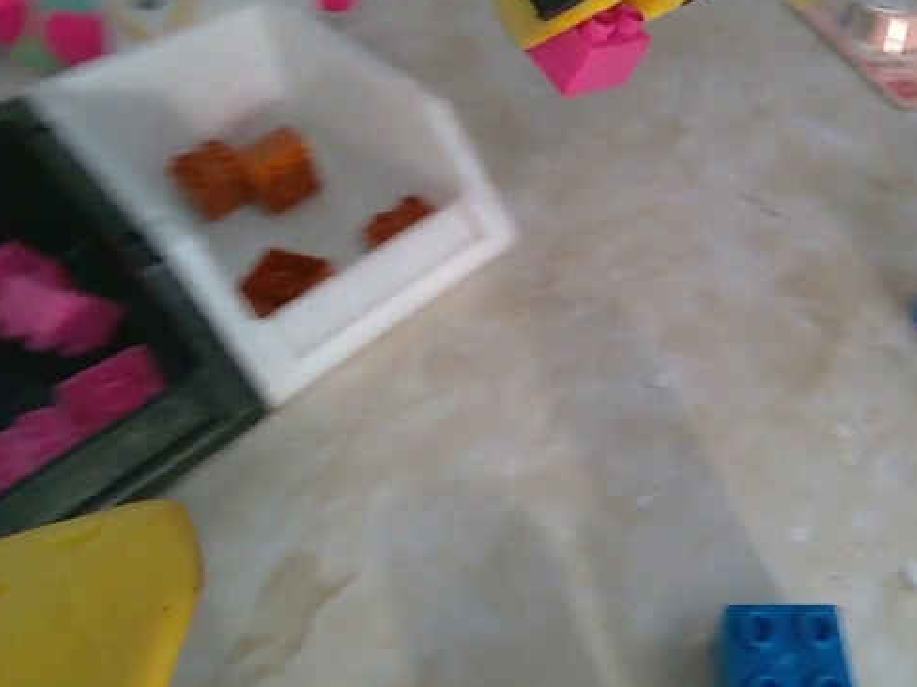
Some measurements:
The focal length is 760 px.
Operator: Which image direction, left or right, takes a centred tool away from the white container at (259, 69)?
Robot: right
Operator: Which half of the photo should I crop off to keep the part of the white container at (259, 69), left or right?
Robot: right
